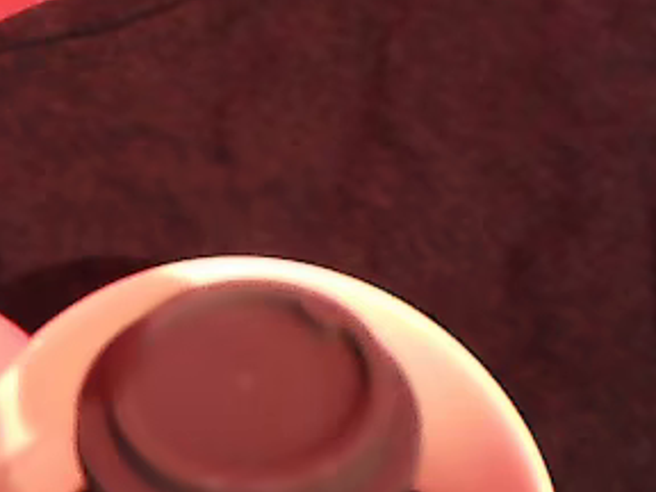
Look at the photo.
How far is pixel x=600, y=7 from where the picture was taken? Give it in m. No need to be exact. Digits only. 0.33
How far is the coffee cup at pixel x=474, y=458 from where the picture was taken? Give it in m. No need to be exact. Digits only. 0.15
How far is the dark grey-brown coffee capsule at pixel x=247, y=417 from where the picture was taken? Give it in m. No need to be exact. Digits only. 0.09
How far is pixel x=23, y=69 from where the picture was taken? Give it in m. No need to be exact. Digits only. 0.27
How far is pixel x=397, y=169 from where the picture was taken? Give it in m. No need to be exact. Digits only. 0.28
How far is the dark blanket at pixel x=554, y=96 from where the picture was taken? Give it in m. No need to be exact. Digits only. 0.31
